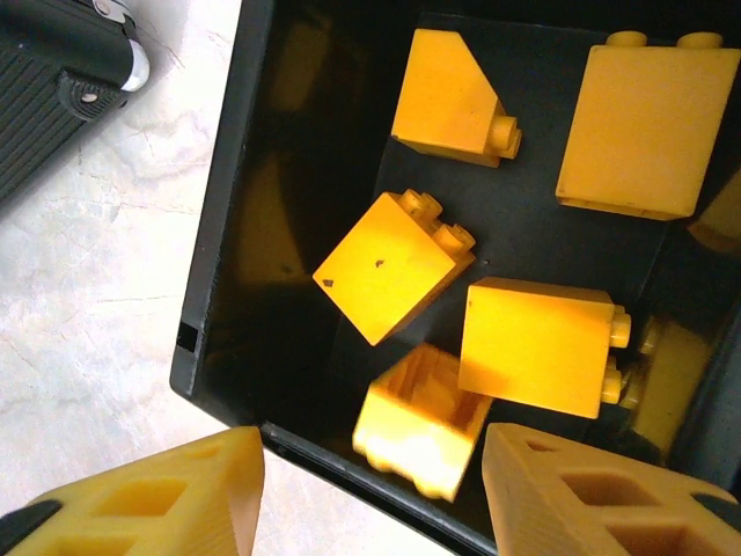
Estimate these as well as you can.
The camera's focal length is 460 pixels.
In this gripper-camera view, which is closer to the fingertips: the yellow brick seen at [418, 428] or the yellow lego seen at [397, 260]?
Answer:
yellow brick
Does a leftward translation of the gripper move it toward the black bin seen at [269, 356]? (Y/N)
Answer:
Y.
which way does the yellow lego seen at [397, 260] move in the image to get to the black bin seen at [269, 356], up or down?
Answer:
down
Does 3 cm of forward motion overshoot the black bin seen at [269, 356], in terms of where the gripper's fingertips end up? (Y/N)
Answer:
N.
